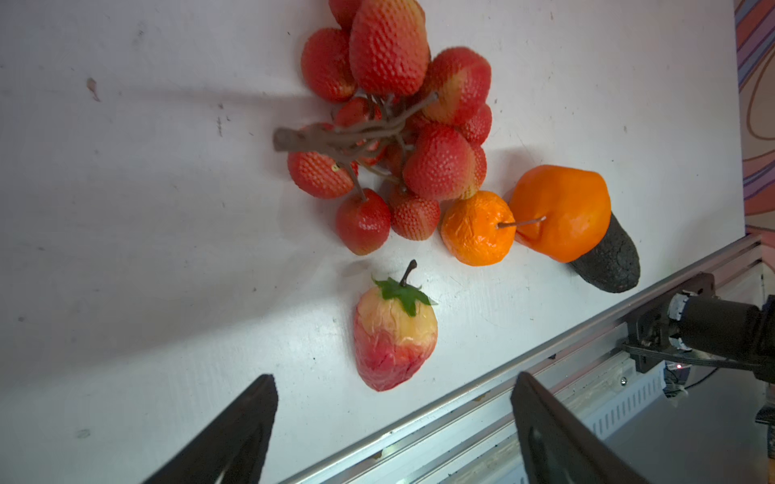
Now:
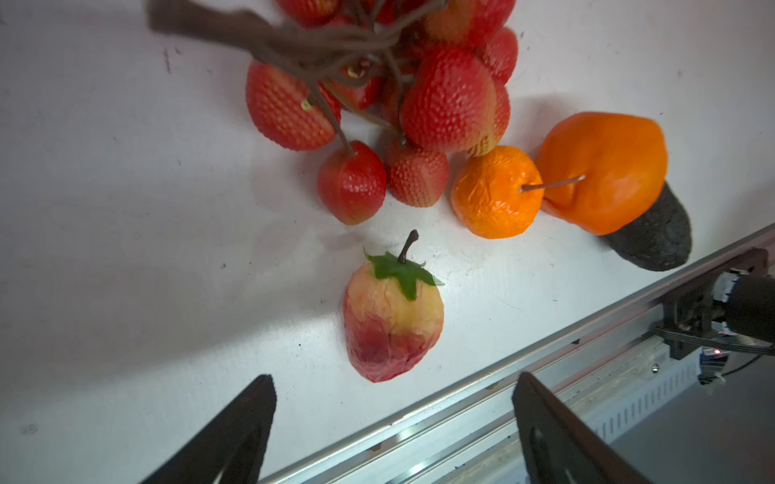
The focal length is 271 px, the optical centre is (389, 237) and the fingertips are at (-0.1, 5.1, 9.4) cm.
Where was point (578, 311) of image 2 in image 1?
[552, 328]
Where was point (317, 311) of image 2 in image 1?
[329, 329]
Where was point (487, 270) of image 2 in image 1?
[472, 293]
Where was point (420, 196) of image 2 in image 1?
[417, 232]
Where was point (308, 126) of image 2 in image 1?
[335, 182]
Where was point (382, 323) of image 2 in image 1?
[389, 335]
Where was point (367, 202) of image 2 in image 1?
[376, 237]
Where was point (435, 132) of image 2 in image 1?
[430, 187]
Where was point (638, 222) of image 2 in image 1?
[595, 252]
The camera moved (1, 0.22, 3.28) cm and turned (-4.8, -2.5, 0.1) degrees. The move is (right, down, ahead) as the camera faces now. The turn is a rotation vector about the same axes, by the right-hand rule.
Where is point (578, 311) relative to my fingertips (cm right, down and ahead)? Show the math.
Match in image 1: (552, 328)
Lens distortion: small, but non-square pixels can throw off triangulation
Depth by eye ≈ 24.2 cm
Right of the camera ≈ 16.8 cm
Down from the camera ≈ 6.1 cm
Offset = (right, down, depth) - fingertips = (16.8, 6.1, 24.2) - (-0.1, 5.1, 9.4) = (16.9, 1.0, 14.8) cm
Would closing now pinch that exact spot? no
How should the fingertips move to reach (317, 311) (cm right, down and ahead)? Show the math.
Match in image 1: (329, 329)
Lens distortion: small
With the camera's turn undone = (329, 329) rotated by (4.8, 2.5, -0.1) degrees = (343, 304)
Shift in x = 343 - 317 = 26 px
Pixels from centre = 343 - 389 = -46 px
Depth = (focal length * move right - pixels from centre * move ahead) / shift = (271 * 1 - (-46) * 3.28) / 26 = (271 - (-150.88)) / 26 = 421.88 / 26 = 16.2 cm
Right of the camera ≈ -4.3 cm
Down from the camera ≈ 4.1 cm
Offset = (right, down, depth) - fingertips = (-4.3, 4.1, 16.2) - (-0.1, 5.1, 9.4) = (-4.2, -1.0, 6.8) cm
Would closing now pinch that exact spot? no
